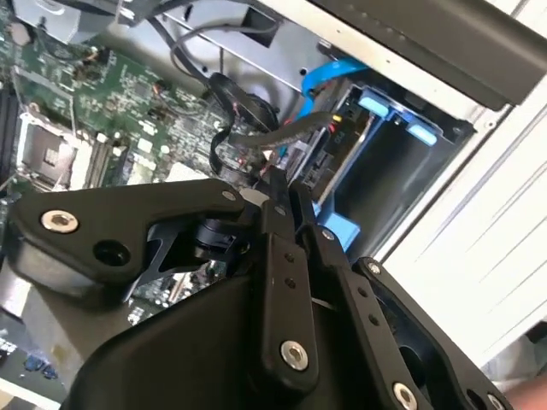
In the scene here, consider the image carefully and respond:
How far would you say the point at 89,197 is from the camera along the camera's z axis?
80 millimetres

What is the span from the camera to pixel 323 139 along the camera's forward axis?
20.1 centimetres

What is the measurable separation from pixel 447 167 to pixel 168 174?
0.930 ft

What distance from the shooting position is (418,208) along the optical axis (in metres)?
0.197

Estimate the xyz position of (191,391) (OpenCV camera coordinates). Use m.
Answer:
(-0.014, 0.032, 0.057)

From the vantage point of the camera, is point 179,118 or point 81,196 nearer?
point 81,196

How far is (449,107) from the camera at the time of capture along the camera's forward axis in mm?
166

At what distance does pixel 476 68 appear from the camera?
15.8 centimetres

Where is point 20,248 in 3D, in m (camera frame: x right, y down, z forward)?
(-0.049, 0.009, 0.065)

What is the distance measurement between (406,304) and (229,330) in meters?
0.060

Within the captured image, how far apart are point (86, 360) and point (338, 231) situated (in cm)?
18.0

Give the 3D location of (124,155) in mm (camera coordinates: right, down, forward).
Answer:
(-161, -53, 367)

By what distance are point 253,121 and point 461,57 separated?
0.210 meters

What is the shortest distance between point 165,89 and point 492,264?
1.340 ft

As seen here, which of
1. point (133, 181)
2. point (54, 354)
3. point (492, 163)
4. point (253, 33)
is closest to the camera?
point (54, 354)

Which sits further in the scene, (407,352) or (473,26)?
(473,26)

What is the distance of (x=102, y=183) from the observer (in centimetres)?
37.2

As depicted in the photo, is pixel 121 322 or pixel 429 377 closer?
pixel 121 322

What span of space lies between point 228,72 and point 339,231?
0.202m

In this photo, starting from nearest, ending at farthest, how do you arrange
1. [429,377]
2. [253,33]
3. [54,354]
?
[54,354] < [429,377] < [253,33]

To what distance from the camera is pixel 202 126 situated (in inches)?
13.60

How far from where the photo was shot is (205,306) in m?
0.075

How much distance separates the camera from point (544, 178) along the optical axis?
0.339 meters
